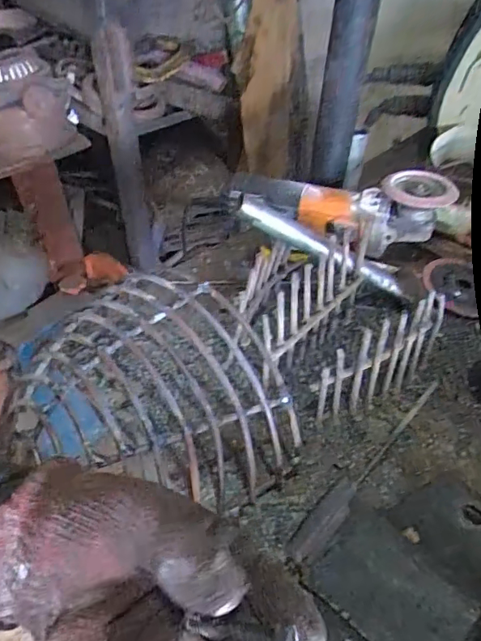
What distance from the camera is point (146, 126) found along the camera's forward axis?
126.4cm

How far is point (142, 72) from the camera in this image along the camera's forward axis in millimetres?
1263

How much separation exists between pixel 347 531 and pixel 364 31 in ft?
1.671

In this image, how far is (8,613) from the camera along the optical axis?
248 mm

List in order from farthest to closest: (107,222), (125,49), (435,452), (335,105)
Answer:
(107,222) > (125,49) > (335,105) > (435,452)

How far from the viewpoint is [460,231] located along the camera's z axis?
2.100 ft

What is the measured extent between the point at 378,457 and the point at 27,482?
0.292 meters

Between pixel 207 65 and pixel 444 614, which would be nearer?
pixel 444 614

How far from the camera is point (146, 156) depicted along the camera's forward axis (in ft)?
4.693

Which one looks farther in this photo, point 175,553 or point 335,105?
point 335,105

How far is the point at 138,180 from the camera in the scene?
1502mm

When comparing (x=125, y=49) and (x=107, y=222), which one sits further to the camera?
(x=107, y=222)

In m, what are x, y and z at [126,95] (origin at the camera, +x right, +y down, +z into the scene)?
(-0.248, -0.491, 1.112)

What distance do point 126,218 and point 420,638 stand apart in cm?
149.8

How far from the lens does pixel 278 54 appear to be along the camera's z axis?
1.055 m

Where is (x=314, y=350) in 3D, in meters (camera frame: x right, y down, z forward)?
(0.075, 0.030, 0.520)

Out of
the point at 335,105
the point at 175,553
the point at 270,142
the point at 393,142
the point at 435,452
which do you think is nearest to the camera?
the point at 175,553

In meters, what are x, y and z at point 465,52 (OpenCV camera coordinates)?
(0.313, -0.373, 0.711)

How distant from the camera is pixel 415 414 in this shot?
1.532 ft

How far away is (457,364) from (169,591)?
395mm

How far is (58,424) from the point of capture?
1.177 ft

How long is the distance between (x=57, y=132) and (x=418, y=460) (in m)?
1.045

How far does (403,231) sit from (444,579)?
0.381m
